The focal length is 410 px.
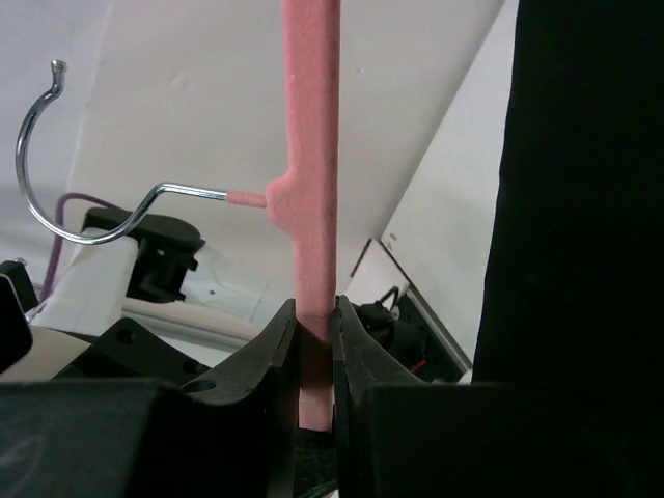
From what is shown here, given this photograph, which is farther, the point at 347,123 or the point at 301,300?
the point at 347,123

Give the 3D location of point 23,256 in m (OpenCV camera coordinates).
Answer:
(-0.603, 0.009, 0.787)

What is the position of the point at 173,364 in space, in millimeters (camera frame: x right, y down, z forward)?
(-72, 50, 183)

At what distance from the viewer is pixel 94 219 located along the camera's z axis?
43.5 cm

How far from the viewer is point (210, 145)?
0.70 meters

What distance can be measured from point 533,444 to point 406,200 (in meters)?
0.76

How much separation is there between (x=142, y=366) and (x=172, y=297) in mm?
334

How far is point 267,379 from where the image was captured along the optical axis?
0.08m

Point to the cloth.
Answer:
(586,208)

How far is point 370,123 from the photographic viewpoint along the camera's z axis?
735 millimetres

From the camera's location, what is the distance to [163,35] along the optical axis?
2.052ft

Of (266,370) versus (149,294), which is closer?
(266,370)

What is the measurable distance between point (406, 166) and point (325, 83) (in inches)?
27.94

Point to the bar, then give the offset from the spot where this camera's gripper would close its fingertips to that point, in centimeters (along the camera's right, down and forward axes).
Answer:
(312, 125), offset (0.0, -4.9, -5.2)

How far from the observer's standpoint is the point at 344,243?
82.4 cm

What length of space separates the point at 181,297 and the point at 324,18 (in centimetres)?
46.0

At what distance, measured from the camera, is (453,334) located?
1.734 feet

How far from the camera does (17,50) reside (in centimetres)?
60.7

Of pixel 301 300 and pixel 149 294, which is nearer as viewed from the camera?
pixel 301 300
